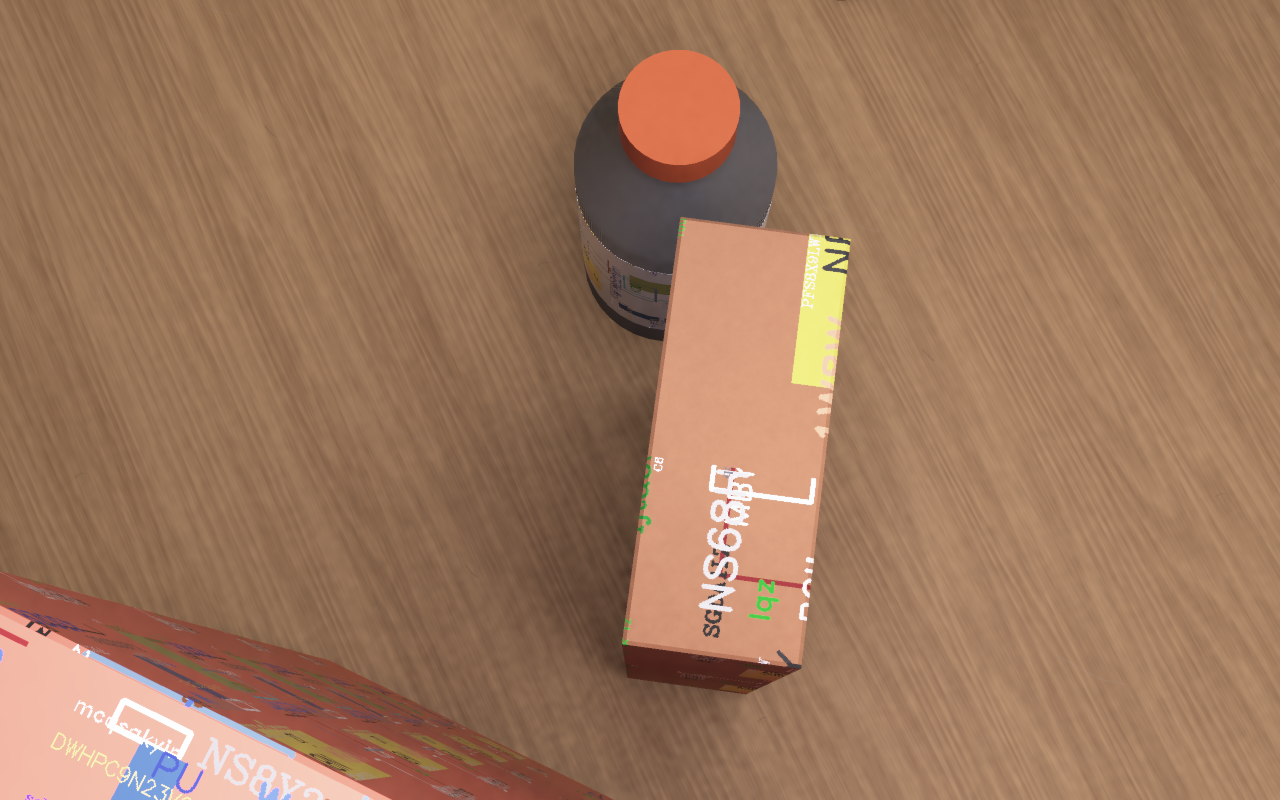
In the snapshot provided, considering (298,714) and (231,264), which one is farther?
(231,264)

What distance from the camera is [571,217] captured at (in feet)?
1.763

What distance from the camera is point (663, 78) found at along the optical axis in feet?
1.341

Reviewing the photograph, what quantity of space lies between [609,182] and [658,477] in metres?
0.116

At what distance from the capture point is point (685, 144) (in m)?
0.405

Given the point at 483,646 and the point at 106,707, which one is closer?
the point at 106,707

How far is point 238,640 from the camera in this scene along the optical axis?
0.372 meters

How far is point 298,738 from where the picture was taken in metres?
0.211

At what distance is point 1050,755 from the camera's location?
50.3 cm

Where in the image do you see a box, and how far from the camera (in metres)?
(735,457), 0.342 metres

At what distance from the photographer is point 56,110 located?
54.5 centimetres

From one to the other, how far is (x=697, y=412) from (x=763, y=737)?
0.190 metres

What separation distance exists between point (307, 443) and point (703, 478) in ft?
0.708

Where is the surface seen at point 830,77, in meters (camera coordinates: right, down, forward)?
(0.063, -0.106, 0.547)

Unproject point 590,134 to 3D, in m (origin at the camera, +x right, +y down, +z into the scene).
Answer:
(-0.013, -0.070, 0.440)

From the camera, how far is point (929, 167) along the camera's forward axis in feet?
1.774

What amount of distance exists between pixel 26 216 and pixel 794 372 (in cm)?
30.5

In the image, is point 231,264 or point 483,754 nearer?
point 483,754
